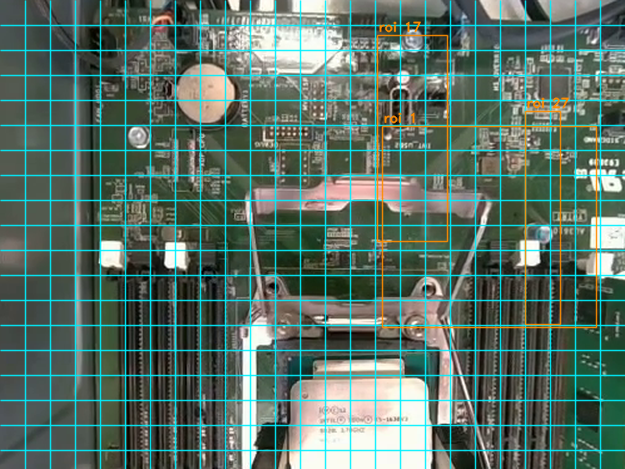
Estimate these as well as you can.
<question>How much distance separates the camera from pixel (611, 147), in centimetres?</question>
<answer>18 cm</answer>
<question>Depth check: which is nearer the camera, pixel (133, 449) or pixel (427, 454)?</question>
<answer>pixel (427, 454)</answer>
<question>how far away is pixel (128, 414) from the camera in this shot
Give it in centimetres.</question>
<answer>18 cm</answer>
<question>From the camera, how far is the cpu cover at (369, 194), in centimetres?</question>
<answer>17 cm</answer>
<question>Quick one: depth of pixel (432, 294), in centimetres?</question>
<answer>18 cm</answer>
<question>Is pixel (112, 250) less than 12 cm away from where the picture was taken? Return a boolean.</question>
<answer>false</answer>
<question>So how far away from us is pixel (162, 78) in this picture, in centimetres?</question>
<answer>18 cm</answer>
